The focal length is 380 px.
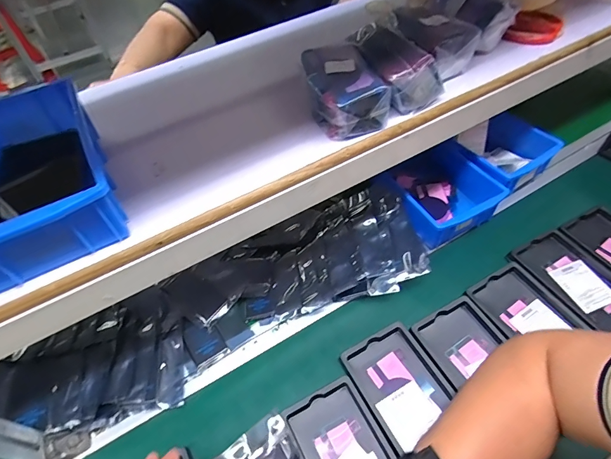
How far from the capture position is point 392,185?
58.4 cm

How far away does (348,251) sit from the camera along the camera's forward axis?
0.535 meters

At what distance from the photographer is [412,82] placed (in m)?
0.377

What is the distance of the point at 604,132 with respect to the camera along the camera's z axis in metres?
0.676

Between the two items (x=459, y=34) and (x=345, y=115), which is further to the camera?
(x=459, y=34)

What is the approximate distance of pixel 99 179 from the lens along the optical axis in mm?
284

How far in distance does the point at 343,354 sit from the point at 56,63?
101.70 inches

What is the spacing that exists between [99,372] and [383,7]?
66.2 cm

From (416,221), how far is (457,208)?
0.309 ft

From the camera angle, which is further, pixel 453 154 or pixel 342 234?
pixel 453 154

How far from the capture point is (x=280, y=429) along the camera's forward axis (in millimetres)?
423

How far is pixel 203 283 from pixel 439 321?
1.079 feet

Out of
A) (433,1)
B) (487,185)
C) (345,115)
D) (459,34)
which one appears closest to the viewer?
(345,115)

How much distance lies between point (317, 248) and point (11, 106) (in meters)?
0.383

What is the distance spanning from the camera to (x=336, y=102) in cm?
35.8

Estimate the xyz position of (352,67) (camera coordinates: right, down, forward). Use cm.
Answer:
(4.7, -16.3, 38.1)

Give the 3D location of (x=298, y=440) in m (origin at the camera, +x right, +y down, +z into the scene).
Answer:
(-0.008, 0.234, 0.420)

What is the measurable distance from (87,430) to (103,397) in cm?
3.6

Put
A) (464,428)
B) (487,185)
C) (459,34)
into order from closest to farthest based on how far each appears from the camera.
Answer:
(464,428), (459,34), (487,185)

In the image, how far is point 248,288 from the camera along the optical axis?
0.541m

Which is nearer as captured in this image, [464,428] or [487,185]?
[464,428]

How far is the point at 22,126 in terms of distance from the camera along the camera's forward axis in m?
0.390

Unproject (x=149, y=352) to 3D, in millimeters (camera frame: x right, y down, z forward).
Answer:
(-199, 157, 486)
